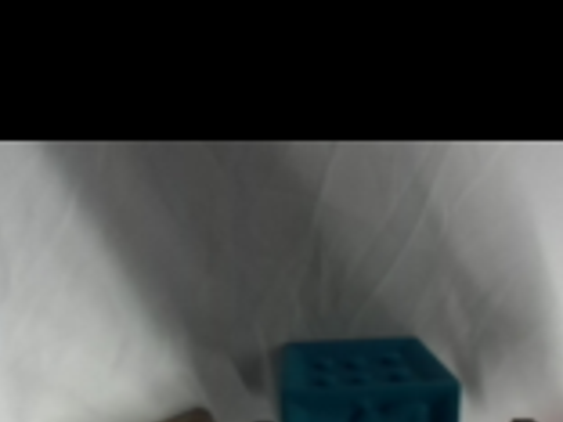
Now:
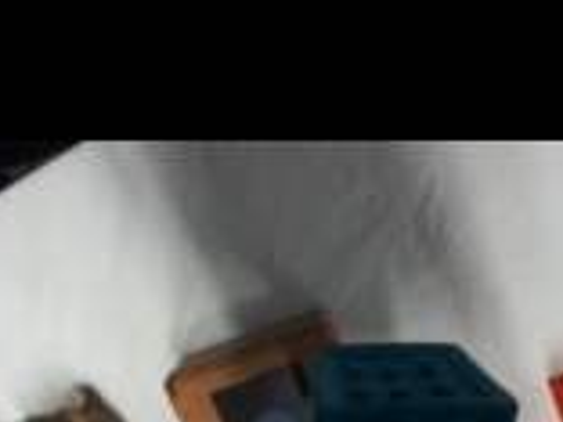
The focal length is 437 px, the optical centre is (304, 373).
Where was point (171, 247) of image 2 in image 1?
out of view
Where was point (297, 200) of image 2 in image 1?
[149, 282]
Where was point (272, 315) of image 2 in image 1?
[137, 421]
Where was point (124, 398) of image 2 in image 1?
out of view
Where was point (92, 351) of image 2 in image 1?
out of view
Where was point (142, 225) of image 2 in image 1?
out of view
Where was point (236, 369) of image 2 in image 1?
out of view
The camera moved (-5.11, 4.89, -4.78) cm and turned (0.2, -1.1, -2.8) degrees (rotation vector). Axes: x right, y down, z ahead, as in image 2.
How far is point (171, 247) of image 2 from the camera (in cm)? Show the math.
In image 1: out of view, so can't triangulate
Depth by eye ≈ 22.6 cm
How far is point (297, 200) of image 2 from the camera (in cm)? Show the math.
In image 1: (149, 282)
Lens distortion: small
Without the rotation = (149, 282) rotated by (-0.2, 1.1, 2.8) degrees = (163, 277)
Disparity in x = 163 - 297 = -134 px
Pixels from centre = 163 - 304 = -141 px
Depth = (focal length * move right - pixels from centre * move ahead) / disparity = (437 * (-5.11) - (-141) * (-4.78)) / (-134) = (-2233.07 - 673.98) / (-134) = -2907.05 / (-134) = 21.7 cm
